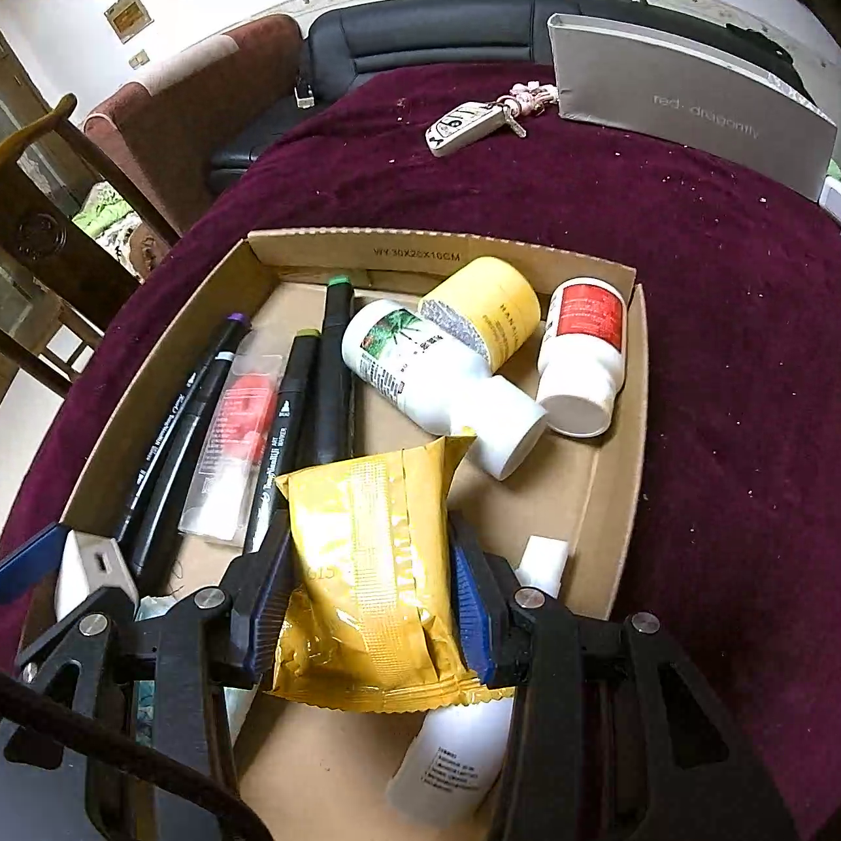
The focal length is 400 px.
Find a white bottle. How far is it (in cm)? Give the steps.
Position in the image: (439, 383)
Opposite edges: (413, 420), (468, 348)
Size in pixels = sqrt((468 - 413)^2 + (420 - 348)^2) = 91 px
True size: about 3.1 cm
Distance from the camera = focal length * true size / size in pixels = 400 * 3.1 / 91 = 13.6 cm
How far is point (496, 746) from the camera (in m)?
0.079
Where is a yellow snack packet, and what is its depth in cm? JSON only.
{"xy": [366, 639], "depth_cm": 9.2}
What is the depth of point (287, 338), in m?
0.203
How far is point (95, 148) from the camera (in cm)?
47.1
